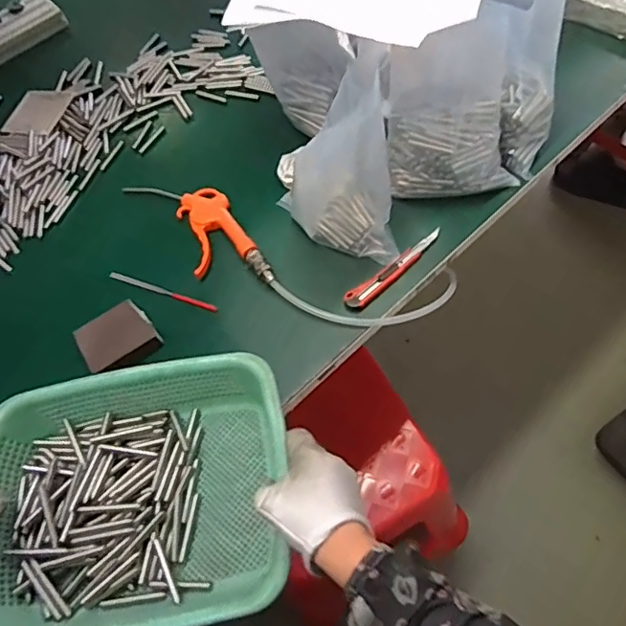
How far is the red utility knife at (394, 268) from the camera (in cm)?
66.9
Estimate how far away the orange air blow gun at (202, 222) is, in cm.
72.1
